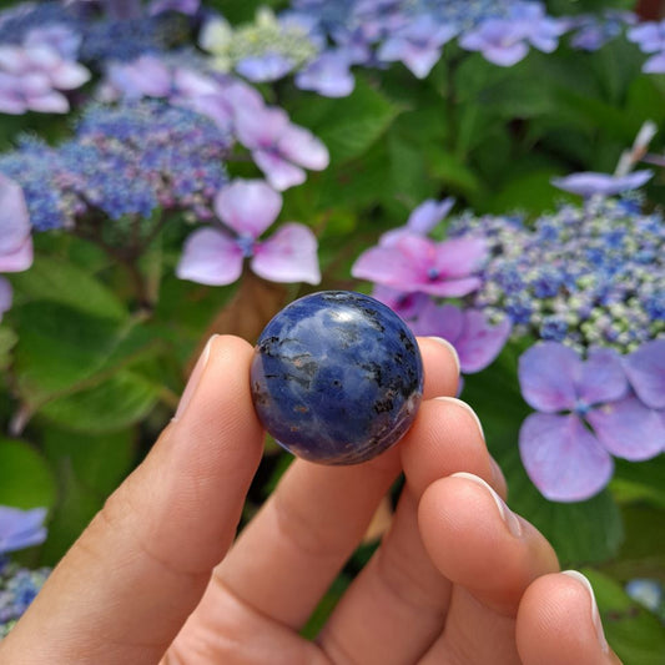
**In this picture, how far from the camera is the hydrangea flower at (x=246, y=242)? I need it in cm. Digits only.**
32.3

